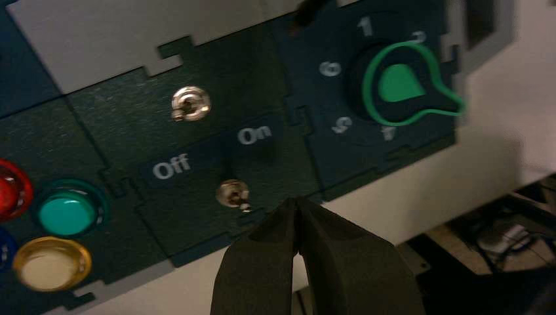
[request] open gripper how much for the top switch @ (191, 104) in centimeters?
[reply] Roughly 1.9 cm
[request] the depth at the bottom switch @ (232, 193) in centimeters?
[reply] Roughly 15.9 cm
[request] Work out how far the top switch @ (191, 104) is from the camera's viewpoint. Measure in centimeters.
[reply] Roughly 14.0 cm
